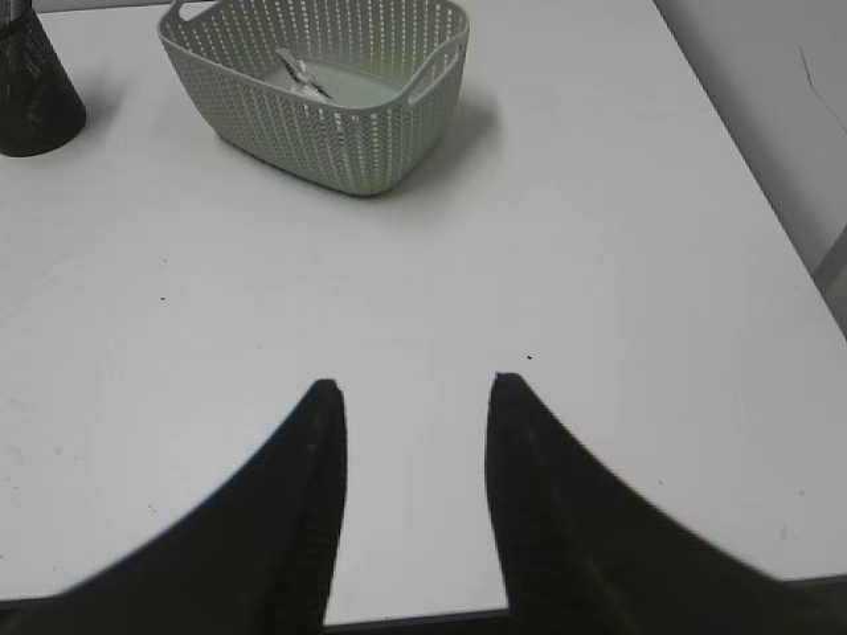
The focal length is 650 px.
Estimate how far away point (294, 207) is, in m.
0.477
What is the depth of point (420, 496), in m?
0.343
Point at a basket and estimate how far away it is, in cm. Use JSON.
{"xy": [336, 91], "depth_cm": 55.5}
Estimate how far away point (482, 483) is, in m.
0.346
